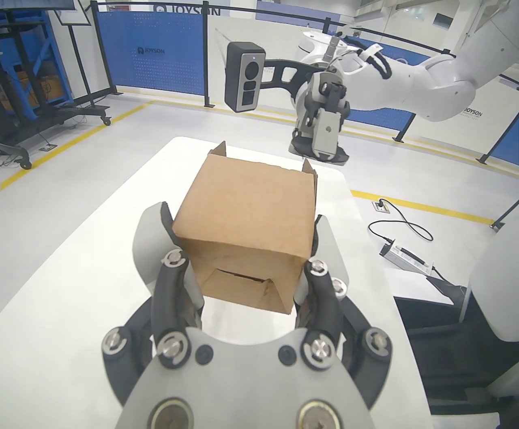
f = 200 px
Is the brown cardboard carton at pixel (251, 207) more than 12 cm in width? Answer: no
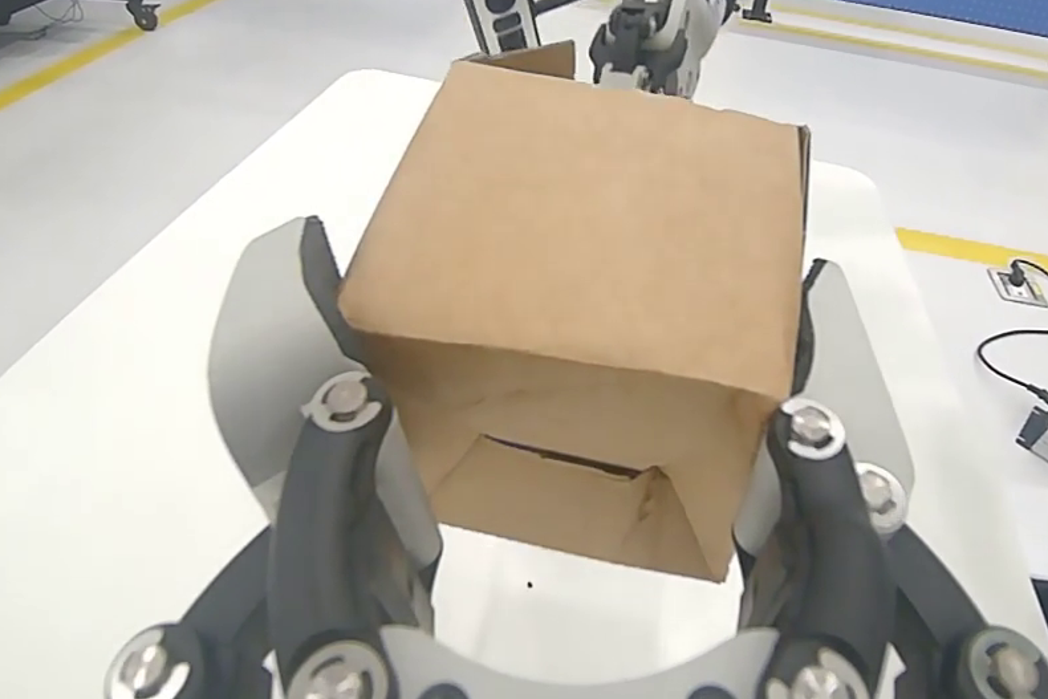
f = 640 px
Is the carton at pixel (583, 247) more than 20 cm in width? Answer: no
